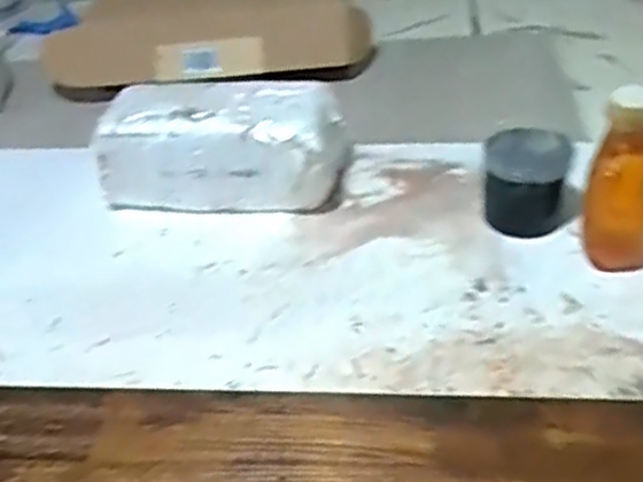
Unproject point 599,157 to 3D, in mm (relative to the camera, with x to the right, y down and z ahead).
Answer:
(233, -70, 675)

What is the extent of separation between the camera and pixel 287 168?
0.786 m

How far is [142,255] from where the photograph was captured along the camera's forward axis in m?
0.797

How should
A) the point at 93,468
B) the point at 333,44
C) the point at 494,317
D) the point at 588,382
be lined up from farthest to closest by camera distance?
the point at 333,44
the point at 494,317
the point at 588,382
the point at 93,468

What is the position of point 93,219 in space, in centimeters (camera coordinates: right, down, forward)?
(-25.1, -2.3, 86.8)

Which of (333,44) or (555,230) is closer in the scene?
(555,230)

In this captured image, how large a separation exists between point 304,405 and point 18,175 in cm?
60.6

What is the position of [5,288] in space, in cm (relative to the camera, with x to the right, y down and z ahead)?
(-32.0, 4.8, 79.5)

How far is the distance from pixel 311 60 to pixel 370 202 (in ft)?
0.967

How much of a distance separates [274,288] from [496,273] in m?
0.203

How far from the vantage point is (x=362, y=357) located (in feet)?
2.146

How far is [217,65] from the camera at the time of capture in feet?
3.452

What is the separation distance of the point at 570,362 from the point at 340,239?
0.837 feet

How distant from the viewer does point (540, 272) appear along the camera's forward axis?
72.9 centimetres

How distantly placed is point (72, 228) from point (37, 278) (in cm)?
8.4

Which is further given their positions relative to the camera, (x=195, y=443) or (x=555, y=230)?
(x=555, y=230)

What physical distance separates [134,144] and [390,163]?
0.919 feet

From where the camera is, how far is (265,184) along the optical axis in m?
0.811

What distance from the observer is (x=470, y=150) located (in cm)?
89.0

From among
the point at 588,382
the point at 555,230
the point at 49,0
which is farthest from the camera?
the point at 49,0

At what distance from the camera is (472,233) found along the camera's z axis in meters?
0.782

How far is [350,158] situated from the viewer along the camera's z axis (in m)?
0.890
